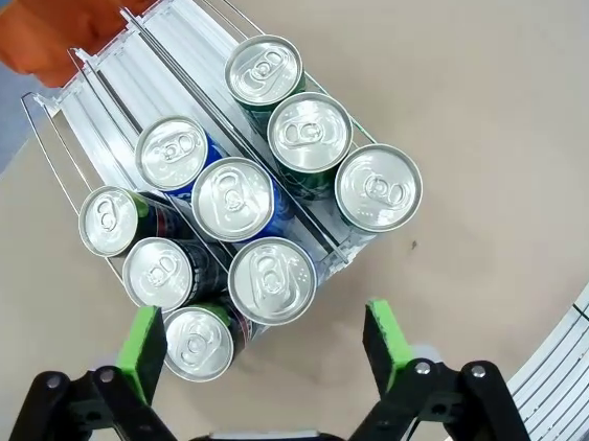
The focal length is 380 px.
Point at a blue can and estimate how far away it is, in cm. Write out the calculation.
Pixel: (176, 148)
Endpoints: (151, 185), (197, 124)
Span in the image = sqrt((197 - 151)**2 + (185 - 124)**2) = 76 px
True span ~ 5.0 cm
Depth = focal length * true span / span in the image = 380 * 5.0 / 76 = 25.0 cm
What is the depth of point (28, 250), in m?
0.405
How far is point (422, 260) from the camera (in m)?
0.334
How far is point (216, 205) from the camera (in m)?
0.226
